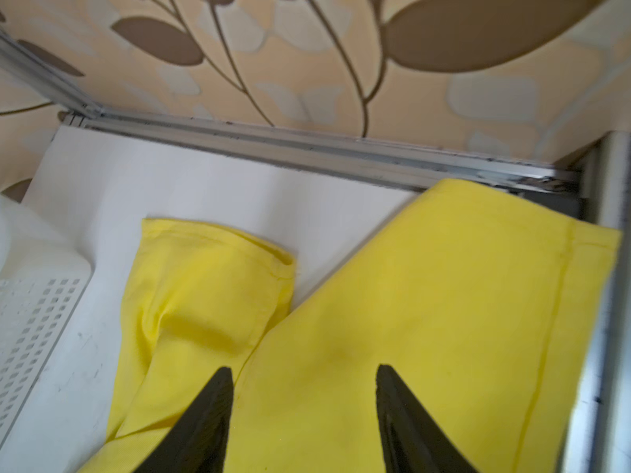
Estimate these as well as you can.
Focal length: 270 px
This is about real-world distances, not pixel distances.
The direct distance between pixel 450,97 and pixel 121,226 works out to 38.5 cm.
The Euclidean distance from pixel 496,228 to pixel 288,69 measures 21.2 cm.
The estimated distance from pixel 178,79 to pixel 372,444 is 39.5 cm.
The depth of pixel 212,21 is 21.5 cm.
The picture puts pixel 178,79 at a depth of 30.8 cm.
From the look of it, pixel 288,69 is 24.1 cm from the camera.
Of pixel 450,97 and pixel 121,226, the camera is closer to pixel 450,97.
